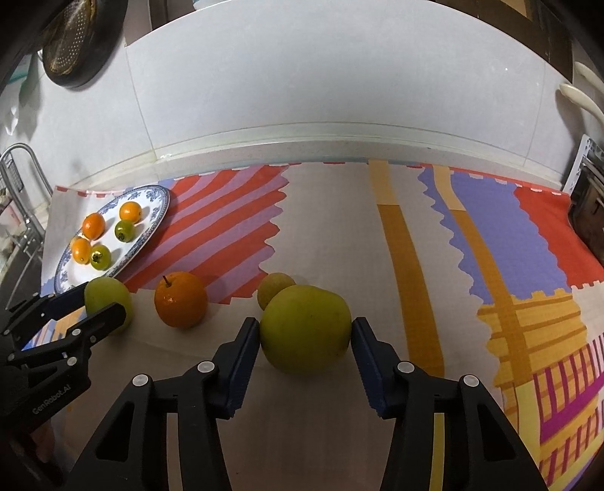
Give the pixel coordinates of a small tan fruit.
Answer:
(276,287)

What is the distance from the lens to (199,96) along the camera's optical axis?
218 mm

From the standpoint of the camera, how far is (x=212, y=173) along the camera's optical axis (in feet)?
0.94

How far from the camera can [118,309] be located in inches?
4.95

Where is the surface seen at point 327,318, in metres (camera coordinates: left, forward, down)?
(-0.010, 0.106, 0.027)

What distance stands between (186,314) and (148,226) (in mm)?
155

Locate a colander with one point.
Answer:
(76,42)

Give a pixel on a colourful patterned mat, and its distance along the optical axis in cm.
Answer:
(415, 242), 19.1 cm

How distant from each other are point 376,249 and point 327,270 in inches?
1.87

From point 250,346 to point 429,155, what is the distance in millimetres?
292

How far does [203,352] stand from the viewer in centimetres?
13.9

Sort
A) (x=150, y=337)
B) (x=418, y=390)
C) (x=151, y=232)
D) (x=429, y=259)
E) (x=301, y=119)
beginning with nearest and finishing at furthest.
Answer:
(x=418, y=390) < (x=150, y=337) < (x=429, y=259) < (x=151, y=232) < (x=301, y=119)

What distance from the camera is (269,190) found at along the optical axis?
25.8cm

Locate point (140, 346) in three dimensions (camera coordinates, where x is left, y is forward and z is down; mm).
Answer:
(129, 139, 68)

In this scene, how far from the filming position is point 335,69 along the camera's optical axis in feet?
0.63

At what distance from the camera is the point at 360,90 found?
21.0 cm

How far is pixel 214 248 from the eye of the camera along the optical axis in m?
0.20

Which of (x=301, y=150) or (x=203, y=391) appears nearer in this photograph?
(x=203, y=391)

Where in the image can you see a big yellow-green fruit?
[304, 340]

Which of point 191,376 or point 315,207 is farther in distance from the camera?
point 315,207

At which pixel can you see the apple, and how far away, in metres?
(108,298), 0.132 metres

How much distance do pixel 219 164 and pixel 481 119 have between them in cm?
36.3
